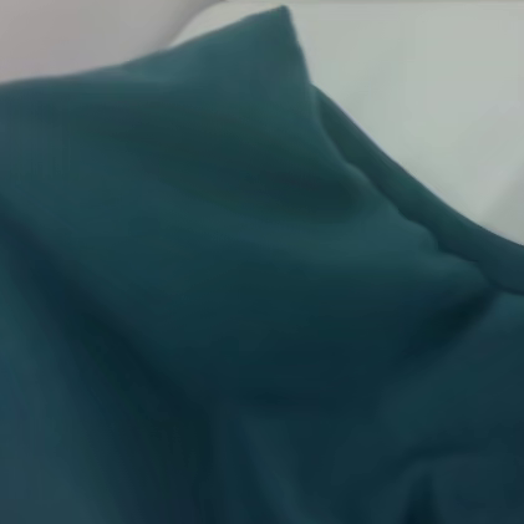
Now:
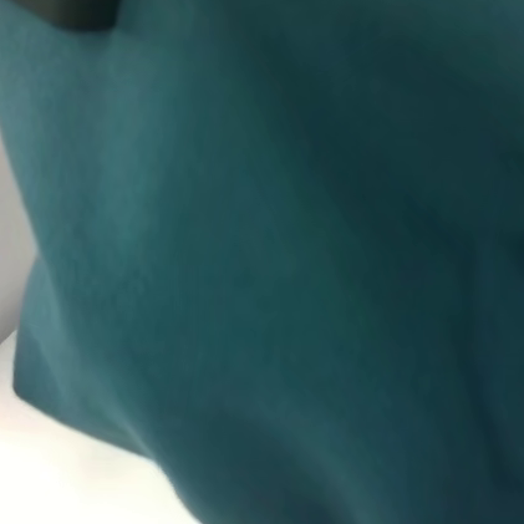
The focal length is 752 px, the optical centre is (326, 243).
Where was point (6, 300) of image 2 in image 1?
out of view
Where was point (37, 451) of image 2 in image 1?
out of view
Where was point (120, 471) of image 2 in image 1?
out of view
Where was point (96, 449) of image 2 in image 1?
out of view
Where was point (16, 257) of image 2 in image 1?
out of view
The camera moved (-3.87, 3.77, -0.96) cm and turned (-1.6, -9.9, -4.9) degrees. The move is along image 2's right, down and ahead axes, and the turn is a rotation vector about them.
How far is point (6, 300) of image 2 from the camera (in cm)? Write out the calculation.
Same point in image 1: out of view, so can't triangulate
Depth ≈ 63.0 cm
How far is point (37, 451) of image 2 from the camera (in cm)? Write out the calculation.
Same point in image 1: out of view, so can't triangulate
Depth ≈ 48.5 cm
